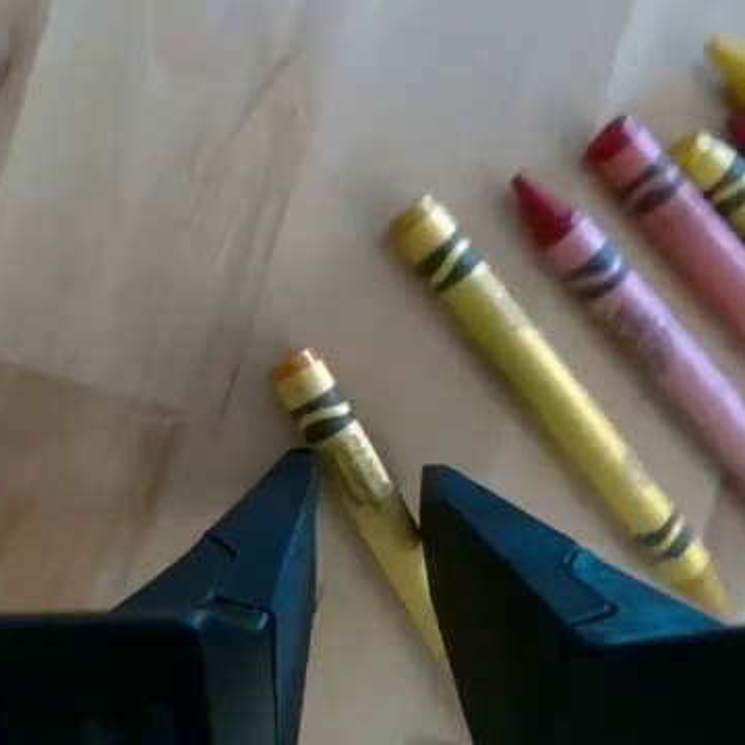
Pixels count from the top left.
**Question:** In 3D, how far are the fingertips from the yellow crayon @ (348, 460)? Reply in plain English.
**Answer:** From the end effector fingertips to the yellow crayon @ (348, 460) it is 0.7 cm.

